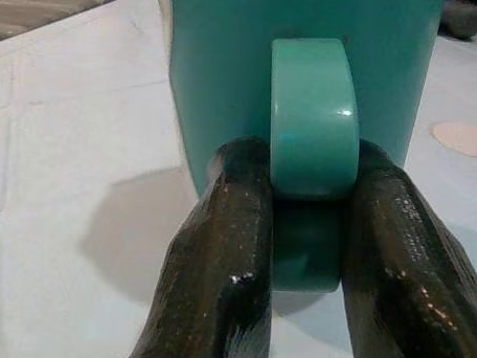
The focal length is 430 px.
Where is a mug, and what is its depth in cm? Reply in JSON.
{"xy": [299, 40], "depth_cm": 9.0}
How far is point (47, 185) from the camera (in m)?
0.200
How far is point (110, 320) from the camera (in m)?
0.143
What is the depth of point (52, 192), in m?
0.197
